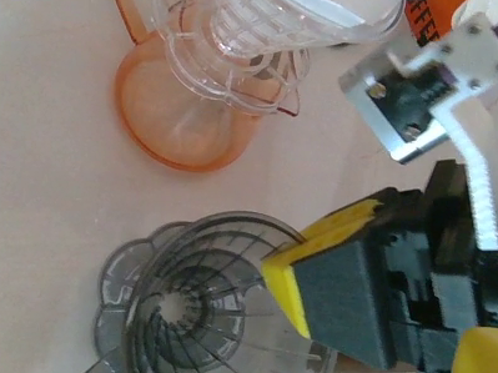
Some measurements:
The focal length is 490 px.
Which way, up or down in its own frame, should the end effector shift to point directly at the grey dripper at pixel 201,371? down
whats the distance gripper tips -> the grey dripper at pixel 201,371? roughly 16.2 cm
